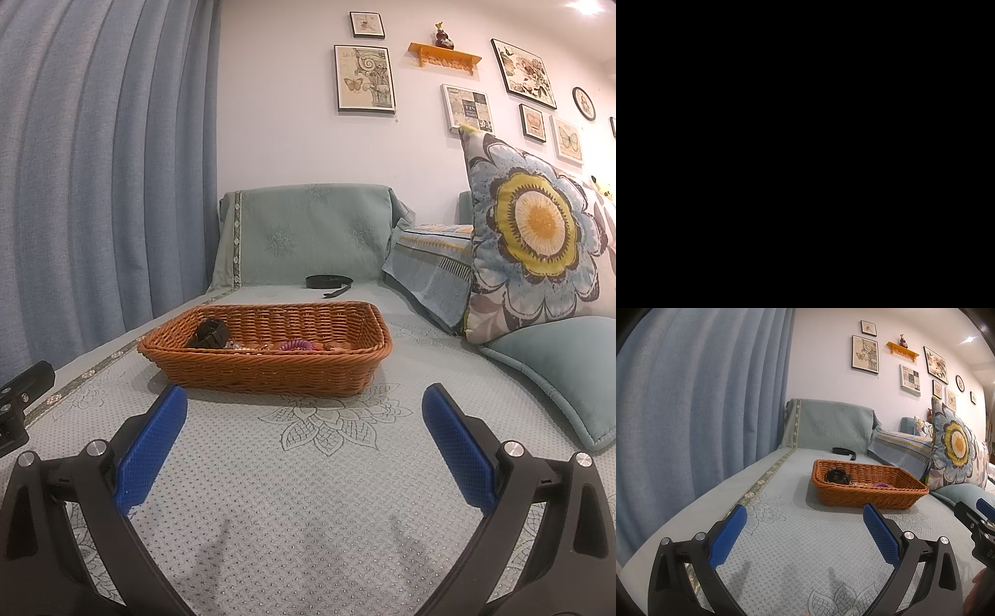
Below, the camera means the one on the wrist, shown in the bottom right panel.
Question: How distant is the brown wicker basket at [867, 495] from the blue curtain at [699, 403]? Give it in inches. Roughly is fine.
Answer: 21

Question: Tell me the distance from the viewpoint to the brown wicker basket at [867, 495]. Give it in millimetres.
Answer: 267

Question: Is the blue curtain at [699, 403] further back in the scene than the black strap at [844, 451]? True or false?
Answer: false

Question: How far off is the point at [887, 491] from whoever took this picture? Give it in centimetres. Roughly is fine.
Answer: 25

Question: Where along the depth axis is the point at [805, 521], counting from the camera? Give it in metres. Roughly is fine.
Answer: 0.25

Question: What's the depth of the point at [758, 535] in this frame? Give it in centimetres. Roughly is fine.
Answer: 20

